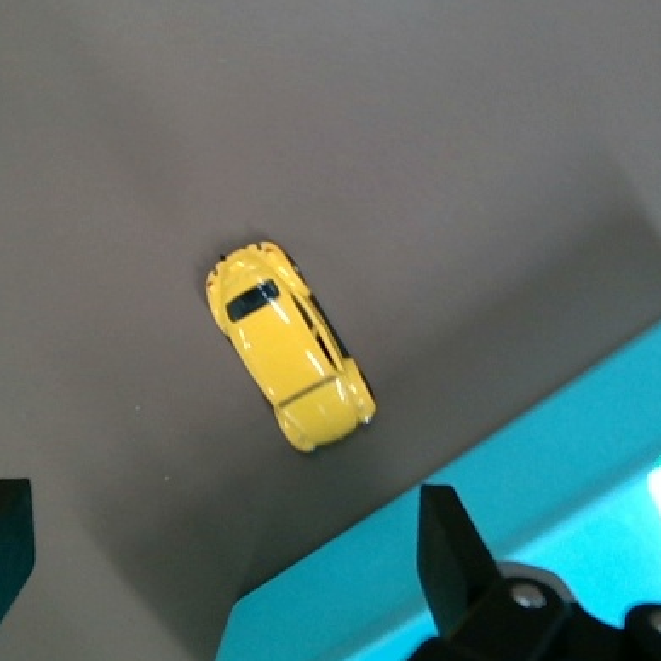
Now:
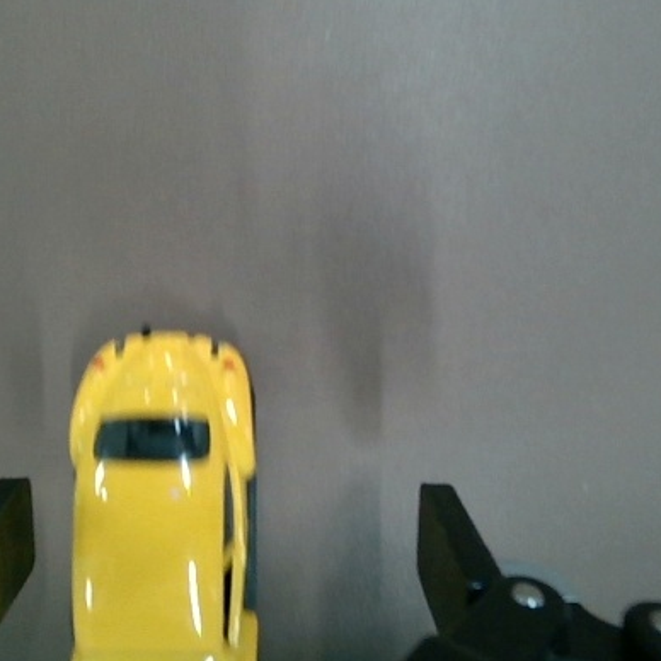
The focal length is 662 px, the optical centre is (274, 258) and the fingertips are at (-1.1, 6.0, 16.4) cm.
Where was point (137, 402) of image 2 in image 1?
[236, 289]
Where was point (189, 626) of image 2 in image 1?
[315, 369]
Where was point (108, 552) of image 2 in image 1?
[266, 363]
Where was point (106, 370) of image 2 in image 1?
[215, 284]
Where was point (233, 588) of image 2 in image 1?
[327, 345]
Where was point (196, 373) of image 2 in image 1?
[256, 262]
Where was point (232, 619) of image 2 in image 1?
[334, 360]
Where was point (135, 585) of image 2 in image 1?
[285, 369]
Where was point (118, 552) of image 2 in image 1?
[270, 360]
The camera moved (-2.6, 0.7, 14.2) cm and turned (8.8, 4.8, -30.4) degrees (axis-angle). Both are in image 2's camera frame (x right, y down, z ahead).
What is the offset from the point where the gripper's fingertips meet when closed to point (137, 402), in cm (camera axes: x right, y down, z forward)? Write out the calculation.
In image 1: (236, 289)
Lens distortion: small
With the camera's turn undone = (236, 289) rotated by (-8.8, -4.8, 30.4) degrees = (144, 349)
Disparity in y = 349 - 402 = -53 px
Pixels from centre = 349 - 258 = 91 px
Depth = (focal length * move down - pixels from centre * move ahead) / disparity = (662 * 0.7 - 91 * 14.2) / (-53) = (463.4 - 1292.2) / (-53) = -828.8 / (-53) = 15.6 cm
Right of the camera = (x - centre x) * depth / focal length = (137 - 274) * 15.6 / 662 = -3.2 cm
Down from the camera = (y - centre y) * depth / focal length = (402 - 258) * 15.6 / 662 = 3.4 cm
Offset = (right, down, depth) - fingertips = (-3.2, 3.4, 15.6) - (-1.1, 6.0, 16.4) = (-2.1, -2.6, -0.8) cm
If I closed now, would that point be between the fingertips? no
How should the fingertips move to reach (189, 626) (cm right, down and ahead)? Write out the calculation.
In image 1: (315, 369)
Lens distortion: small
With the camera's turn undone = (315, 369) rotated by (-8.8, -4.8, 30.4) degrees = (171, 464)
Disparity in y = 464 - 626 = -162 px
Pixels from centre = 464 - 258 = 206 px
Depth = (focal length * move down - pixels from centre * move ahead) / disparity = (662 * 0.7 - 206 * 14.2) / (-162) = (463.4 - 2925.2) / (-162) = -2461.8 / (-162) = 15.2 cm
Right of the camera = (x - centre x) * depth / focal length = (189 - 274) * 15.2 / 662 = -2.0 cm
Down from the camera = (y - centre y) * depth / focal length = (626 - 258) * 15.2 / 662 = 8.4 cm
Offset = (right, down, depth) - fingertips = (-2.0, 8.4, 15.2) - (-1.1, 6.0, 16.4) = (-0.9, 2.4, -1.2) cm
If I closed now, would that point be between the fingertips? no
